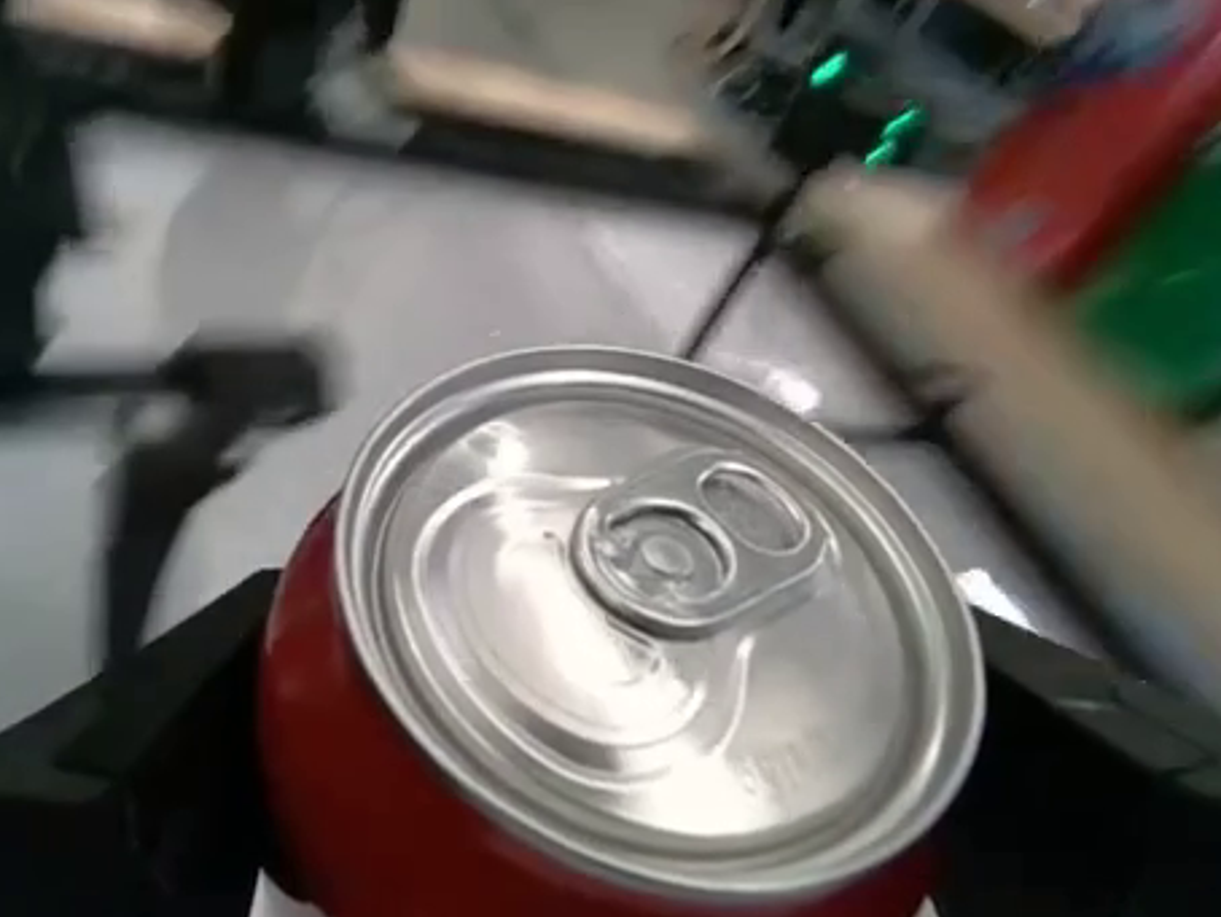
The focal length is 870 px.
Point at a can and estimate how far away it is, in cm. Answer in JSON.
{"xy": [622, 676], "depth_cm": 7.0}
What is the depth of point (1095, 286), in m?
0.285
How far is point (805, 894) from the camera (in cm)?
6.2
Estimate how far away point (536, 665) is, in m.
0.069
